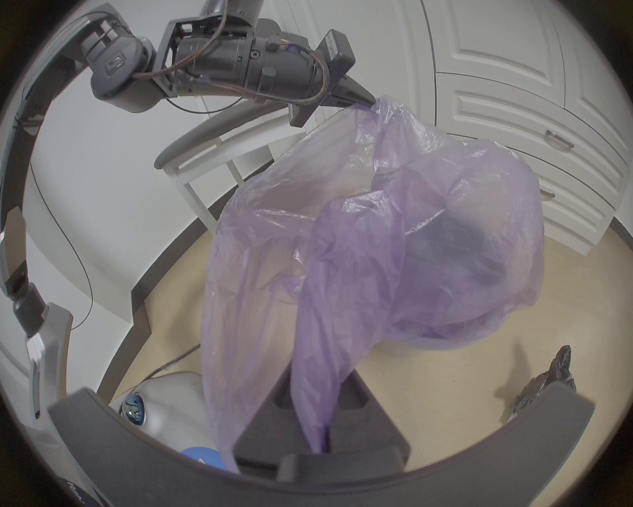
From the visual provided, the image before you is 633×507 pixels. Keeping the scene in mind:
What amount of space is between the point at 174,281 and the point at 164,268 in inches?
5.03

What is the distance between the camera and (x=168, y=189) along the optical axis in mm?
637

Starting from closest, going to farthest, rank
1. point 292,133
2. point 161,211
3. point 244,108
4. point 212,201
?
point 244,108 < point 292,133 < point 161,211 < point 212,201

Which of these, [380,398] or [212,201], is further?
[212,201]

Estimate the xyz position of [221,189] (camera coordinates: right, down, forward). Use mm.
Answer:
(-561, -383, 900)

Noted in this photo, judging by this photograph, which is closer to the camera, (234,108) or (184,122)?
(234,108)

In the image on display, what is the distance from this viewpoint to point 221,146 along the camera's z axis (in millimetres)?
285

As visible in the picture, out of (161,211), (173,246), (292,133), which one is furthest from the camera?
(173,246)

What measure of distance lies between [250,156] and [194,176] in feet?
2.687

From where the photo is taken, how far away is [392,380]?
281 millimetres

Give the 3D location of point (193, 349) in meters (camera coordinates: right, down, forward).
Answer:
(-0.396, 0.306, 0.430)

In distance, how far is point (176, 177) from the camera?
0.303 metres

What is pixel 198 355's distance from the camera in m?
0.413

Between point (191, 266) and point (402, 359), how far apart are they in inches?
35.64

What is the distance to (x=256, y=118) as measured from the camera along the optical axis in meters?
0.261

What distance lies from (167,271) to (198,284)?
340 mm

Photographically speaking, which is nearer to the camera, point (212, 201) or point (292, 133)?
point (292, 133)

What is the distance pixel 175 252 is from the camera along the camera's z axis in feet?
2.441

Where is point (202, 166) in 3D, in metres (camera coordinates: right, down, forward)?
(-0.248, -0.189, 0.304)

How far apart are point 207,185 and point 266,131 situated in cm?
75.3

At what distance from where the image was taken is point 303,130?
1.008 feet

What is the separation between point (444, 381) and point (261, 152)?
137.0 cm

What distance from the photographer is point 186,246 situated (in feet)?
2.607
